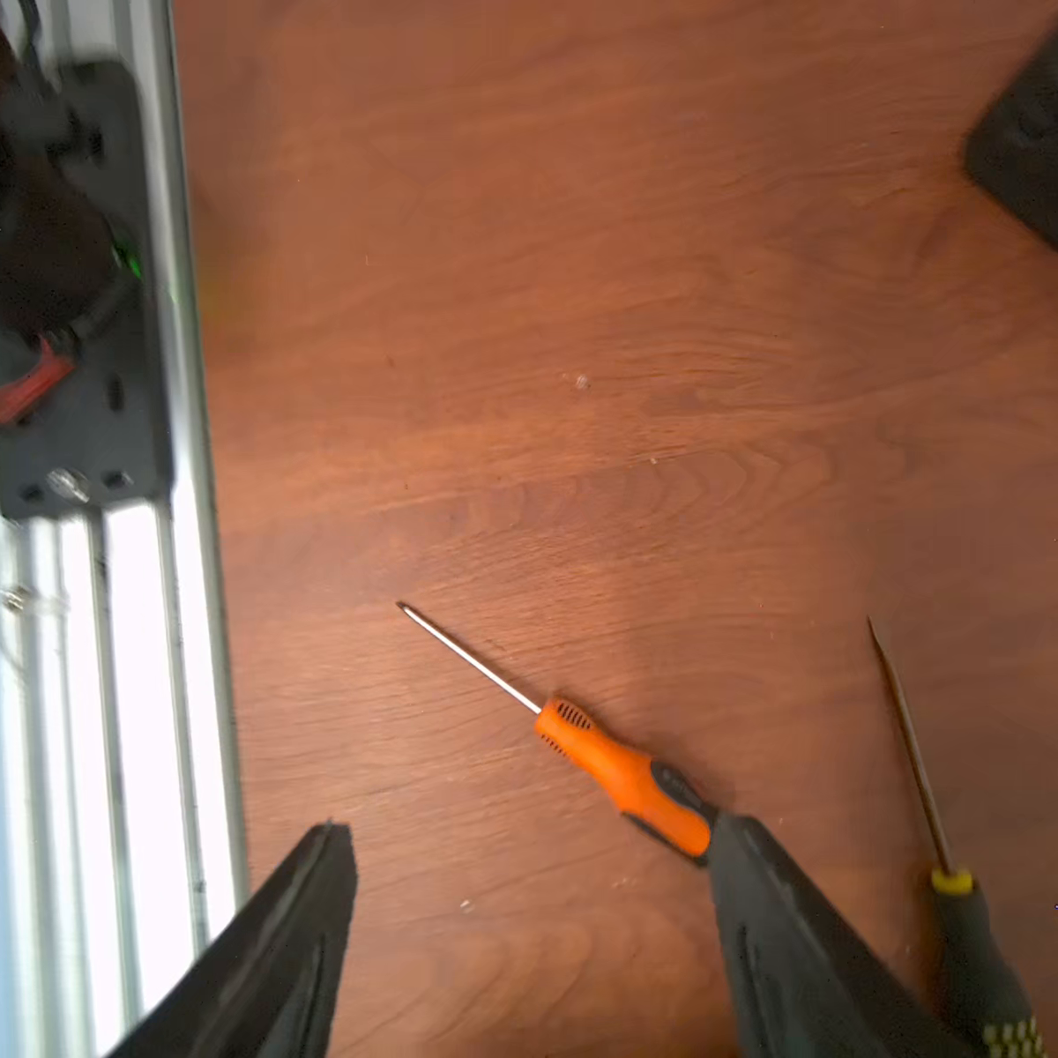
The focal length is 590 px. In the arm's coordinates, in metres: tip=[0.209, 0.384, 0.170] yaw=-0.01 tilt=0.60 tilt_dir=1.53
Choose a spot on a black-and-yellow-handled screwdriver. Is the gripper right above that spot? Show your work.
Black-and-yellow-handled screwdriver: at (974, 953)
Going straight down, the gripper lands at: (540, 712)
Offset right in the image ≈ 0.167 m
Offset up in the image ≈ -0.080 m
Image right, in the arm's axes = (cos(yaw), sin(yaw)) = (cos(-0.01), sin(-0.01)) = (1.000, -0.010)
Image up, in the arm's axes = (-sin(yaw), cos(yaw)) = (0.010, 1.000)
Move = offset right * image right + offset up * image up = 0.167 * (1.000, -0.010) + (-0.080) * (0.010, 1.000) = (0.166, -0.082) m
Target = tip + move = (0.209, 0.384) + (0.166, -0.082) = (0.375, 0.302) m
Length of the move = sqrt(0.166^2 + (-0.082)^2) = 0.185 m
Lined up (within 0.02 m)? 0.185 >= 0.02, so no
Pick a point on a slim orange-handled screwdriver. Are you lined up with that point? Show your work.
Slim orange-handled screwdriver: at (622, 778)
Going straight down, the gripper lands at: (540, 712)
Offset right in the image ≈ 0.031 m
Offset up in the image ≈ -0.022 m
Image right, in the arm's axes = (cos(yaw), sin(yaw)) = (cos(-0.01), sin(-0.01)) = (1.000, -0.010)
Image up, in the arm's axes = (-sin(yaw), cos(yaw)) = (0.010, 1.000)
Move = offset right * image right + offset up * image up = 0.031 * (1.000, -0.010) + (-0.022) * (0.010, 1.000) = (0.031, -0.022) m
Target = tip + move = (0.209, 0.384) + (0.031, -0.022) = (0.240, 0.362) m
Length of the move = sqrt(0.031^2 + (-0.022)^2) = 0.038 m
Lined up (within 0.02 m)? 0.038 >= 0.02, so no
